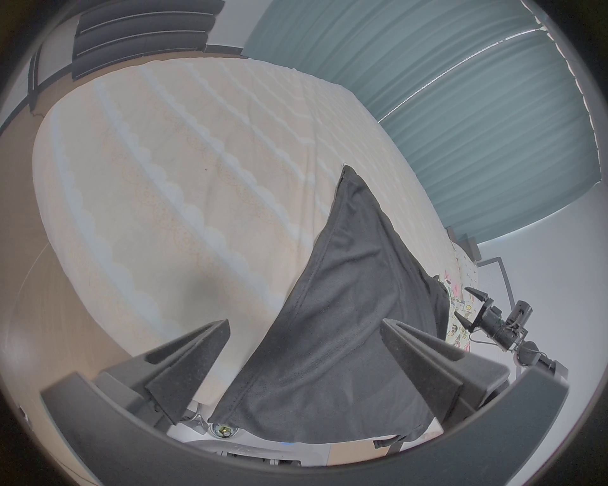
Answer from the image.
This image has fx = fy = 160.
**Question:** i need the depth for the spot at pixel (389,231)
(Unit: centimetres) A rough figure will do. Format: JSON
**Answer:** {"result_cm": 32}

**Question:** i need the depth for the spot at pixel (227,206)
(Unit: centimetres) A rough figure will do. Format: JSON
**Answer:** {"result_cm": 15}

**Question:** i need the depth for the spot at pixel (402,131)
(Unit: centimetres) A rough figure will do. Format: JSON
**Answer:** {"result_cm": 110}

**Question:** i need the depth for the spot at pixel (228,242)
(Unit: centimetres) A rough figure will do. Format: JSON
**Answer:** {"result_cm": 14}

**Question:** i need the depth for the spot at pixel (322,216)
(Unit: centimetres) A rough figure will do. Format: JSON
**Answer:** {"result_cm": 23}

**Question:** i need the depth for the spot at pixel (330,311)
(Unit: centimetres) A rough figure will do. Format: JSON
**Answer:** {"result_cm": 17}

